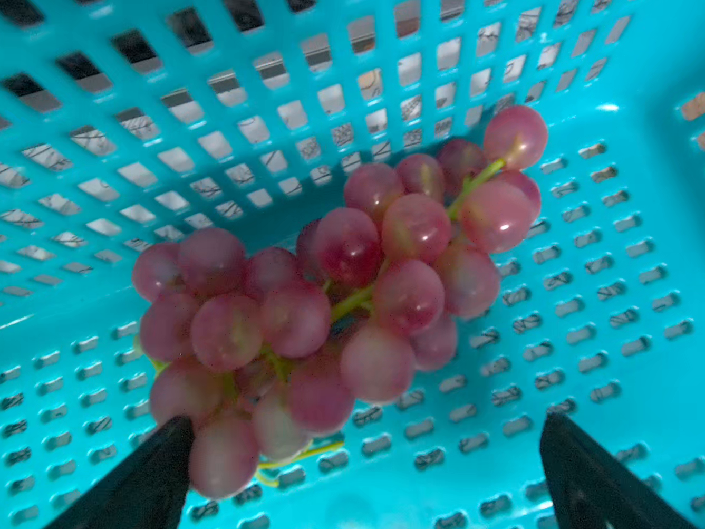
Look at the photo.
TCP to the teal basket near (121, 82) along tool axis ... 0.7in
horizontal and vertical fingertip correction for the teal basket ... 2.1in left, 3.2in up
